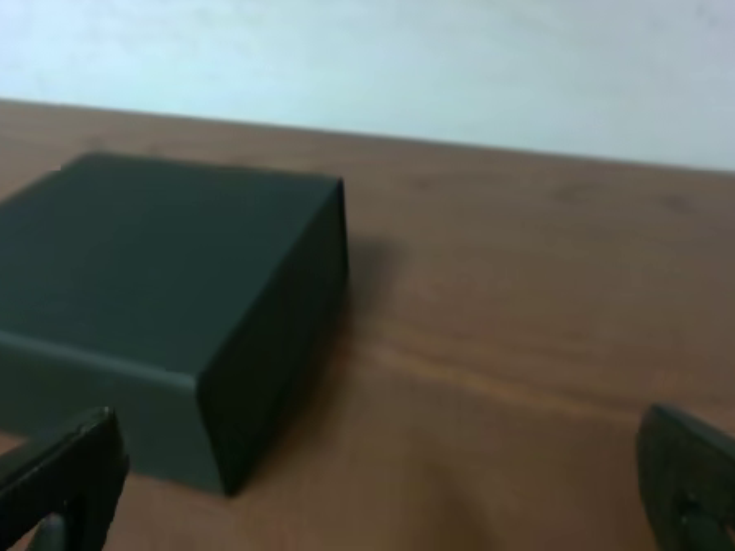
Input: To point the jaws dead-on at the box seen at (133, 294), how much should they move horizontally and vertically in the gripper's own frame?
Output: 4.4 in left, then 2.0 in down
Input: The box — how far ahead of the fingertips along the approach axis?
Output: 5.8 in
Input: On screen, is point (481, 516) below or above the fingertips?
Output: below
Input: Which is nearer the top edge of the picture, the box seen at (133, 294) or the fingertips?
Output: the box seen at (133, 294)
